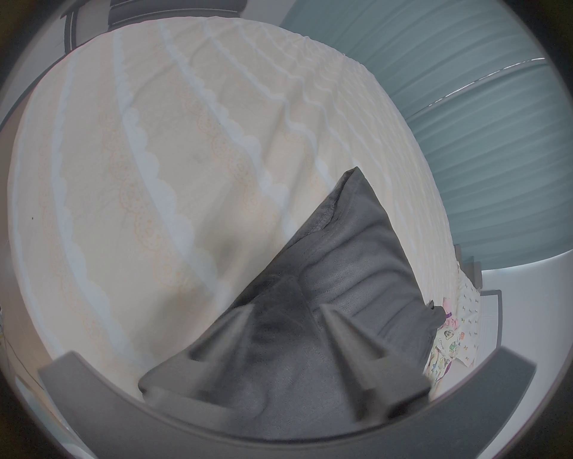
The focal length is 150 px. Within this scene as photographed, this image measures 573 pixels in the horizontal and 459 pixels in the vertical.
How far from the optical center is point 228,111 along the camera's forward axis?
0.121 metres

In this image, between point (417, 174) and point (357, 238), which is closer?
point (357, 238)

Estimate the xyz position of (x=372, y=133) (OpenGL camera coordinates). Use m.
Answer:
(0.187, 0.209, -0.278)

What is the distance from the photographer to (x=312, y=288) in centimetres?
12.6

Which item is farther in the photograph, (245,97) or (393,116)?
(393,116)

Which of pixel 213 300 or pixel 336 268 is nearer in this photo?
pixel 213 300

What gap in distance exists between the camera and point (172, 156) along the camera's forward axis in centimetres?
9.3

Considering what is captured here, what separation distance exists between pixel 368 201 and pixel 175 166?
0.195 meters

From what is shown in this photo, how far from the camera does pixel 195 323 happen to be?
0.084 meters

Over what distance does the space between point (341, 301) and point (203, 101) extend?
236mm

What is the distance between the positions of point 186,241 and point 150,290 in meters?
0.040

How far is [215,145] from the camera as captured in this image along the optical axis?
0.110m

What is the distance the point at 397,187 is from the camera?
0.282m

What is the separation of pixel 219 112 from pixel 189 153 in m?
0.056

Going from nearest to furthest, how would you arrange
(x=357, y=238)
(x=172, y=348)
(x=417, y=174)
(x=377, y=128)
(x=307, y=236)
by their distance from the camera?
(x=172, y=348) → (x=307, y=236) → (x=357, y=238) → (x=377, y=128) → (x=417, y=174)

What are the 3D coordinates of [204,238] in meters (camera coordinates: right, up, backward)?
(-0.054, -0.006, -0.097)

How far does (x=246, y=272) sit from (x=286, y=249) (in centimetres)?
3.6

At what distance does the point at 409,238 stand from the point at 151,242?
391 millimetres

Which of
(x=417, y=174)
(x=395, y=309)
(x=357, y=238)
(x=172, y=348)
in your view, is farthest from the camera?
(x=417, y=174)

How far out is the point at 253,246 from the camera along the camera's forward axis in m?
0.112

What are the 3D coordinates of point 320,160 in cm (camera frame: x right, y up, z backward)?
(4.0, 7.9, -16.6)

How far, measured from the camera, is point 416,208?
1.107 feet

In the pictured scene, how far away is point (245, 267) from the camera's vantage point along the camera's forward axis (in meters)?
0.106
